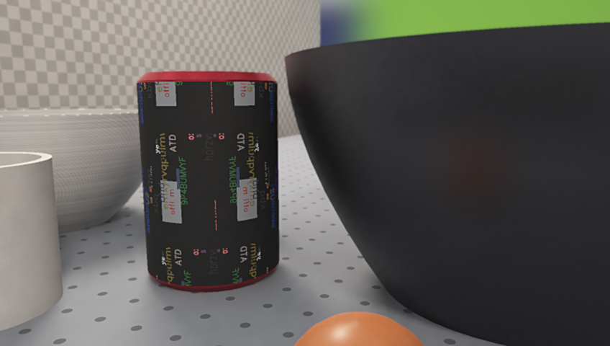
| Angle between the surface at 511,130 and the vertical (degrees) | 15° |
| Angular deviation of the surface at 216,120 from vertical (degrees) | 0° |
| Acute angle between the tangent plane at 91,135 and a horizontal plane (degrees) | 86° |
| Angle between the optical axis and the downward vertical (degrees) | 81° |
